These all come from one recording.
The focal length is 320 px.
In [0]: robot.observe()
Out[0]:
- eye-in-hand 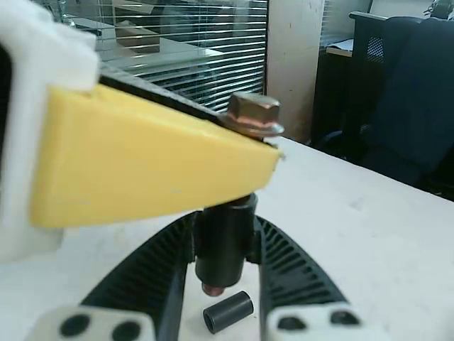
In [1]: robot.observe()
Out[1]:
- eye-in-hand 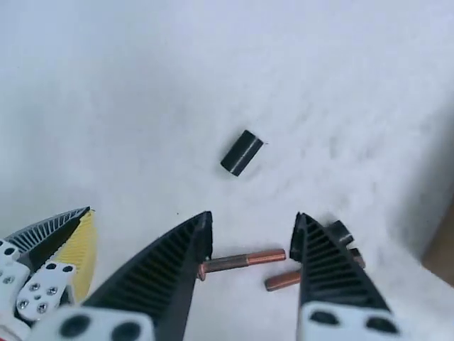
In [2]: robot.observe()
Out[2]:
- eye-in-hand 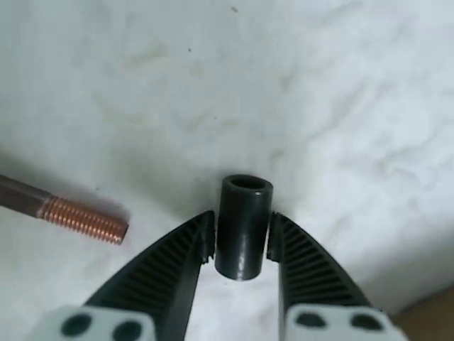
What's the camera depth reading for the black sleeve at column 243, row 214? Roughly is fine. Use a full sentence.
The camera depth at the black sleeve at column 243, row 214 is 107 millimeters.
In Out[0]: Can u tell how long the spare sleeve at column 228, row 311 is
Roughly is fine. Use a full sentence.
From one end to the other, the spare sleeve at column 228, row 311 is roughly 38 millimeters.
